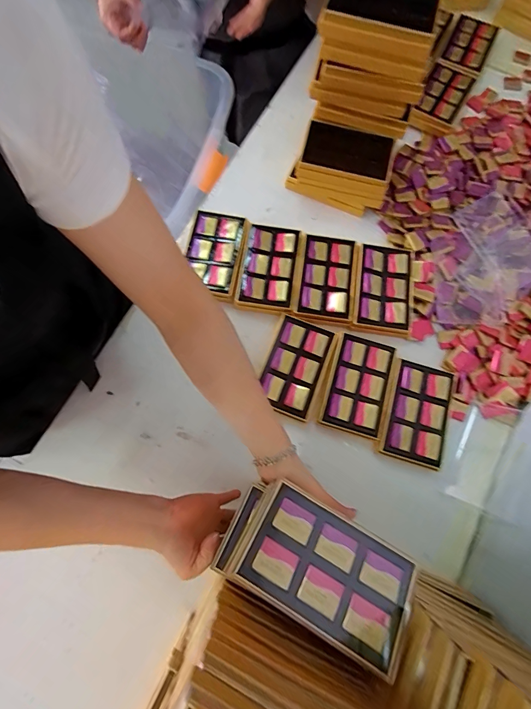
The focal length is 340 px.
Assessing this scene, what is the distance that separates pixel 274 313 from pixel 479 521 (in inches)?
18.38

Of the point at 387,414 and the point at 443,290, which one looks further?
the point at 443,290

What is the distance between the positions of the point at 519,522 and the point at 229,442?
455 millimetres

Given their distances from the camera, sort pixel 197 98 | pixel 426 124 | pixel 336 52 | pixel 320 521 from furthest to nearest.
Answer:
pixel 197 98, pixel 426 124, pixel 336 52, pixel 320 521

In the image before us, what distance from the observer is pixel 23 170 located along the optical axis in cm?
18.6

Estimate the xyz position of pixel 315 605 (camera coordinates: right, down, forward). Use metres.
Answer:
(0.047, 0.237, 0.324)

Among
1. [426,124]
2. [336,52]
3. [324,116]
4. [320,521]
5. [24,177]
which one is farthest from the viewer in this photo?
[426,124]

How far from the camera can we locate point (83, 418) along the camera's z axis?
0.576m

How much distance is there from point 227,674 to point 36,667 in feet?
1.527

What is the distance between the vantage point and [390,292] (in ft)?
2.093

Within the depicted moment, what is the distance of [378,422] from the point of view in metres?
0.563

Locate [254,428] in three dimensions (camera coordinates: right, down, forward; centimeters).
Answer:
(-1.3, 8.7, 40.4)

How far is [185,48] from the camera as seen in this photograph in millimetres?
881

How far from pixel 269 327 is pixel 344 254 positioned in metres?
0.205

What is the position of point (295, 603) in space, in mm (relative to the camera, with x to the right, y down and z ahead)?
(29, 234, 323)

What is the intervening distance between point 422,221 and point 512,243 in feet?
0.544

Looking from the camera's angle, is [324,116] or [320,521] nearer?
[320,521]

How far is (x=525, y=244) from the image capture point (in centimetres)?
63.9

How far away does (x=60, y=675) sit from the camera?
505 mm

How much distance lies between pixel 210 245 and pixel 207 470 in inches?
16.03

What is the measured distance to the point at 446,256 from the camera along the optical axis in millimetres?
655

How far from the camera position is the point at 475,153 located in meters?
0.739

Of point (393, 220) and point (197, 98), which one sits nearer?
point (393, 220)
